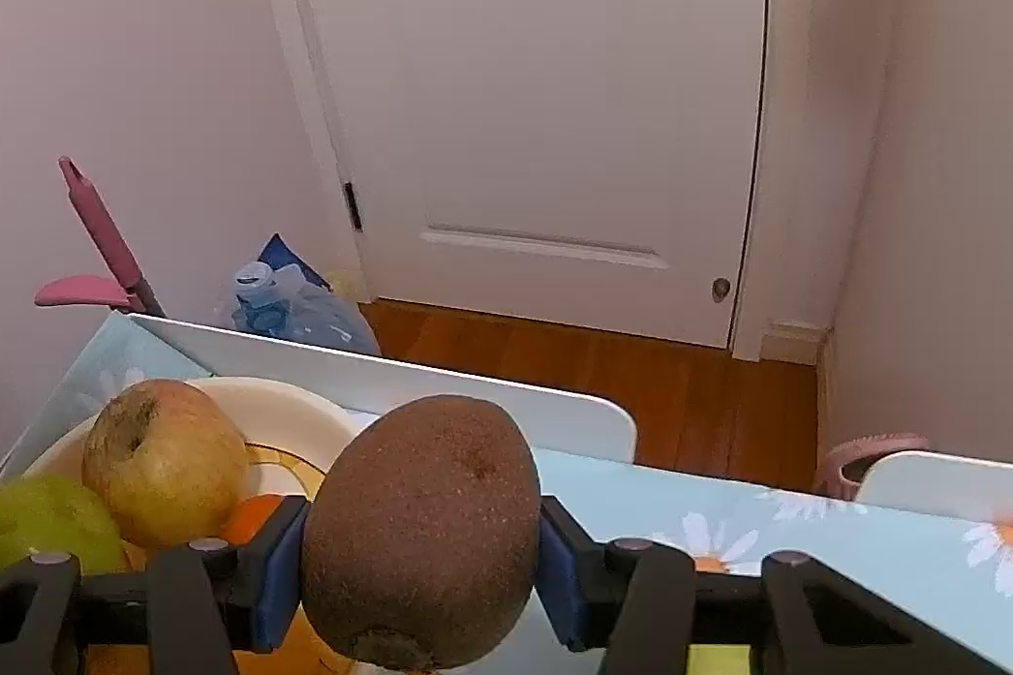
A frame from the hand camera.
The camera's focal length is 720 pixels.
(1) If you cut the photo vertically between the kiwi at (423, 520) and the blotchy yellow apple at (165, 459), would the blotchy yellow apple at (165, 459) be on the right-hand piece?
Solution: No.
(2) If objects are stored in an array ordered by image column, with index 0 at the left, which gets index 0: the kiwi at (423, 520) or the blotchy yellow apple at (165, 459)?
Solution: The blotchy yellow apple.
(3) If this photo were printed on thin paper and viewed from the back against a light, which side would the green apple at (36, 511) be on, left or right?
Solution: Right.
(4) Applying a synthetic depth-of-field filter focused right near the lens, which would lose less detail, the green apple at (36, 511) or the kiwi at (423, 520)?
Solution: The kiwi.
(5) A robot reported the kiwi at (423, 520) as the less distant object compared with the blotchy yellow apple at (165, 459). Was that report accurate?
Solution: Yes.
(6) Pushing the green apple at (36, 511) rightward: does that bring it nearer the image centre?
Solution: Yes.
